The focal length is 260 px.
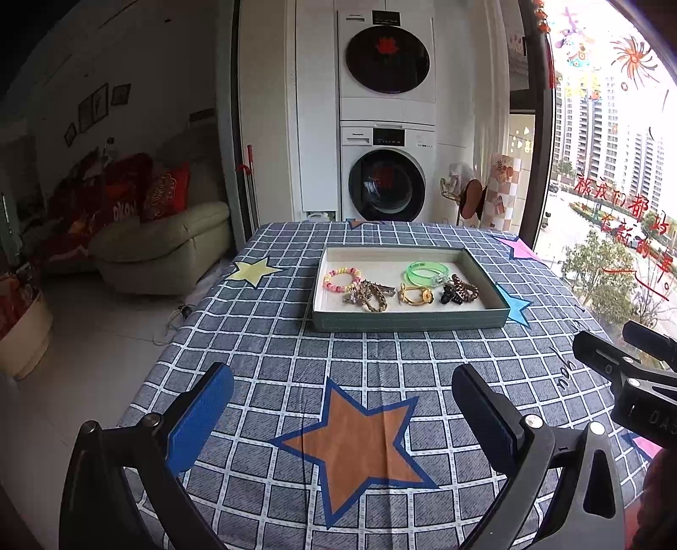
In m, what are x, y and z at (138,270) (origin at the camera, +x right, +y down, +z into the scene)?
(-1.123, -0.107, 1.120)

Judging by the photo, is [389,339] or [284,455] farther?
[389,339]

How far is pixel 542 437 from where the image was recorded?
5.3 cm

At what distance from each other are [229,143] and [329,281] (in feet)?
3.968

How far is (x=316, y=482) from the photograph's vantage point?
18.6 centimetres

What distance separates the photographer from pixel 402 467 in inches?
7.71

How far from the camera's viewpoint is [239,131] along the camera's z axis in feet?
3.743

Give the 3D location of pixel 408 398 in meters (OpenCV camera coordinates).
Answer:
(0.073, 0.119, 0.261)

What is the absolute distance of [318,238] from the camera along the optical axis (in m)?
0.630

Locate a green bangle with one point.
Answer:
(425, 272)

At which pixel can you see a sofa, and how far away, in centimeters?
(165,245), 103.1 centimeters

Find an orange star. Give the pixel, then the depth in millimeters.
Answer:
[355,444], 220 millimeters

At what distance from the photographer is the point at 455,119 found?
1.301 metres

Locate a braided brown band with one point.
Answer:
(372,296)

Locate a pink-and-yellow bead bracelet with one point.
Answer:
(340, 279)

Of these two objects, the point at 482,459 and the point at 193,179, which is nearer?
the point at 482,459

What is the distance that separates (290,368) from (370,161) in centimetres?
144.0

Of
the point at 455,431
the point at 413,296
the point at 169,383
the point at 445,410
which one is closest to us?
the point at 455,431

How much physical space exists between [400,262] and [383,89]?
132.7 centimetres

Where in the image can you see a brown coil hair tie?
(465,290)

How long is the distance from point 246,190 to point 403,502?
147.7 centimetres

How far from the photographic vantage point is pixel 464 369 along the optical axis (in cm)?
9.7

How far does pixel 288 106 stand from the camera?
1104 mm
